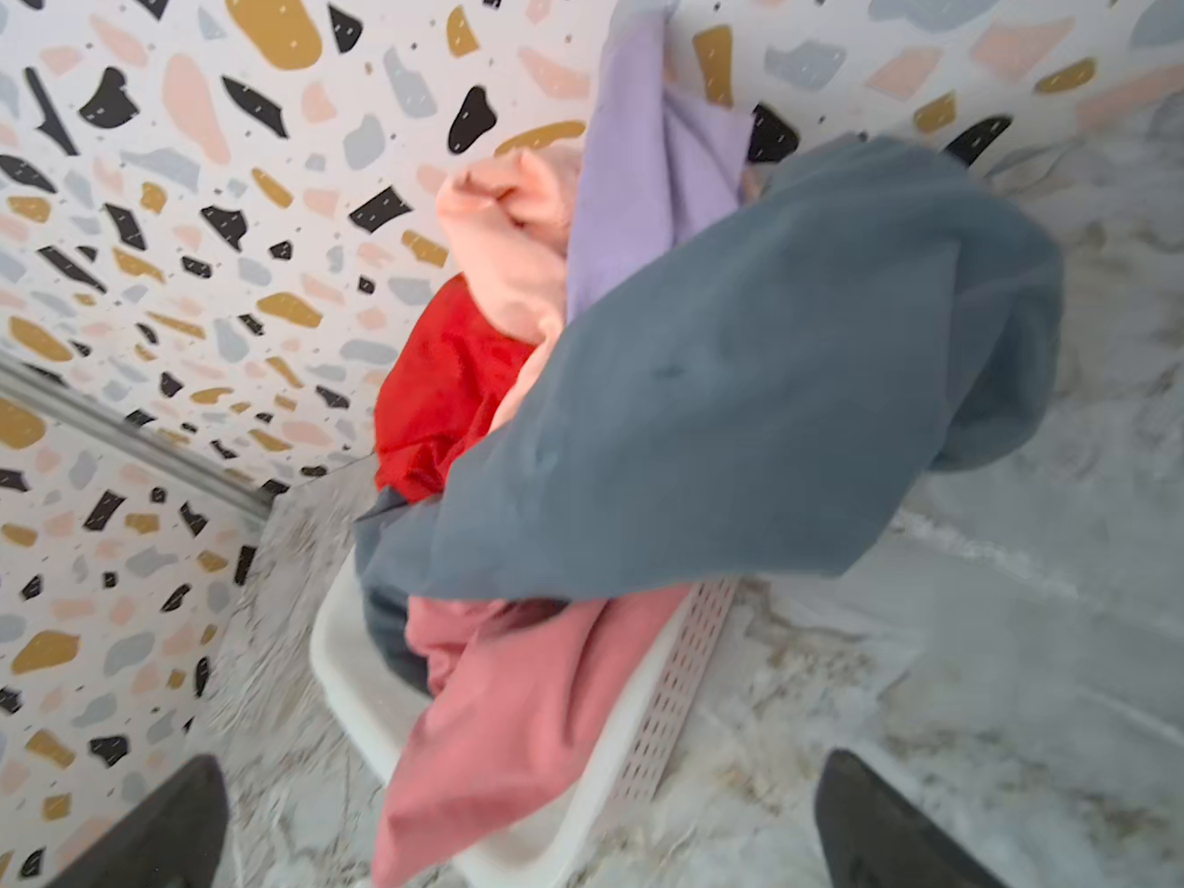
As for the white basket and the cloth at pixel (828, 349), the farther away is the white basket.
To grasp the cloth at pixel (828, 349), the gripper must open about 12 cm.
